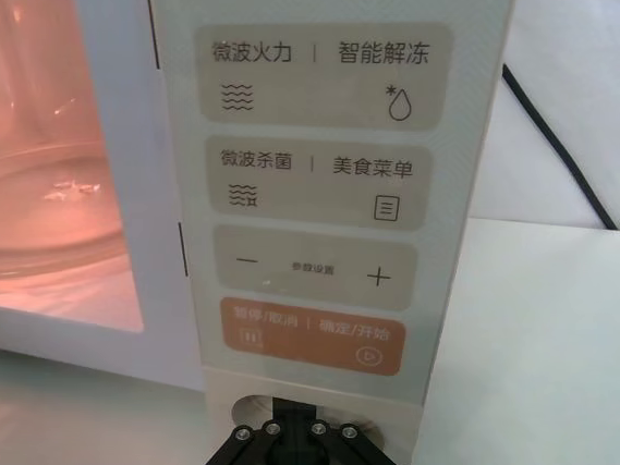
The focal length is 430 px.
How much length does the orange key have, in cm? Round it.
6
I'm trying to figure out if the orange key or the round door-release button is closer to the camera. Which?
orange key
Determine the distance from the orange key near (310, 337) to the round door-release button near (251, 411). Answer in cm. Round it.
6
